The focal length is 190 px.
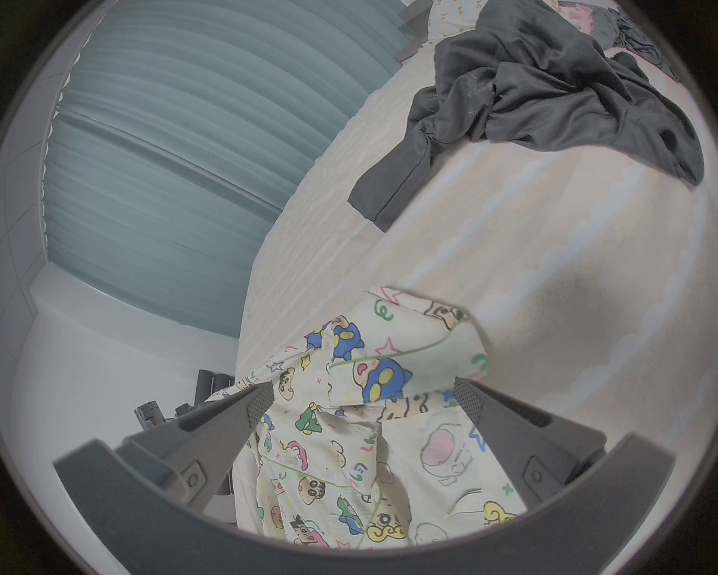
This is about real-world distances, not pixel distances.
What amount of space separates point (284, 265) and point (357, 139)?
1.514 ft

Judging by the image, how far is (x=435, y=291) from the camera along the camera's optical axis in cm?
16.9

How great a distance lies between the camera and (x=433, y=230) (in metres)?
0.191

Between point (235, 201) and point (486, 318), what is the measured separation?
150.0cm

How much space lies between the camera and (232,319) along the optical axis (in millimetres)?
1869

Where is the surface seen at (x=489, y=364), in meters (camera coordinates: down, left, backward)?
(0.053, -0.091, -0.114)

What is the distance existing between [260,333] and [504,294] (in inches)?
23.20

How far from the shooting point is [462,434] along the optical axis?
0.104m

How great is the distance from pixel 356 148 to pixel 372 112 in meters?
0.233

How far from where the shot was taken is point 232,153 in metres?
0.913

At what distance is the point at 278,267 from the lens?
62.0 cm

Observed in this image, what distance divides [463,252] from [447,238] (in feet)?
0.081

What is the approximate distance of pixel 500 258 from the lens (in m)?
0.131

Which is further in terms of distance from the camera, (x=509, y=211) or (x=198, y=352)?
(x=198, y=352)

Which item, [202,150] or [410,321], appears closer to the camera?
[410,321]

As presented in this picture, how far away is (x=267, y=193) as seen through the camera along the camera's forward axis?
45.68 inches

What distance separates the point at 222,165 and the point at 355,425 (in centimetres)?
147.0

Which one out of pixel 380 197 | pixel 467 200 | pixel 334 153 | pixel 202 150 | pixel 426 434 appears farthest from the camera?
pixel 202 150

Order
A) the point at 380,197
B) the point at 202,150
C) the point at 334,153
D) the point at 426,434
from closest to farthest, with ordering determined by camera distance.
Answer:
the point at 426,434 → the point at 380,197 → the point at 334,153 → the point at 202,150

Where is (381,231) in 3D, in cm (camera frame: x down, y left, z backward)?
(-7.7, -3.3, -26.0)

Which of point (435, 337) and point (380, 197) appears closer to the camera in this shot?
point (435, 337)

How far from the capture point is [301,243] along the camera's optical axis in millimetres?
513

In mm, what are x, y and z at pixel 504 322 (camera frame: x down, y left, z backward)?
(25, -104, -116)
